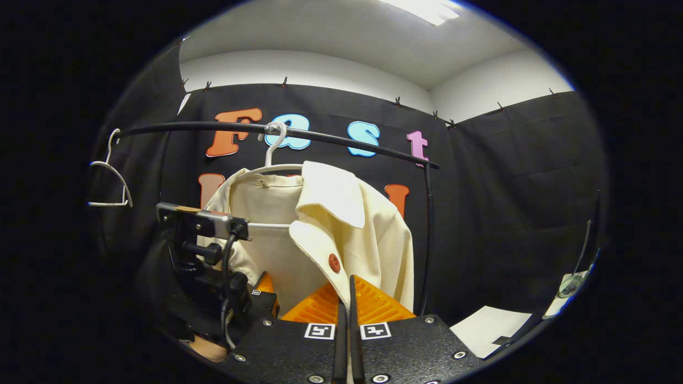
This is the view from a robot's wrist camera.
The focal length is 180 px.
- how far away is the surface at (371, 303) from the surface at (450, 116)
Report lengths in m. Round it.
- Around 2.44 m, point to point.
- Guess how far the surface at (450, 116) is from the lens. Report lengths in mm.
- The depth is 1733 mm.
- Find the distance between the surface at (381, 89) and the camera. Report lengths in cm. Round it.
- Depth: 173 cm.
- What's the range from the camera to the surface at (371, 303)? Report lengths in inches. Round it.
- The depth is 4 in.
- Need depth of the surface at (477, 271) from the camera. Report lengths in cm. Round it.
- The camera is 85 cm from the surface at (477, 271).
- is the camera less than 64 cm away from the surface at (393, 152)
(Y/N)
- Y.
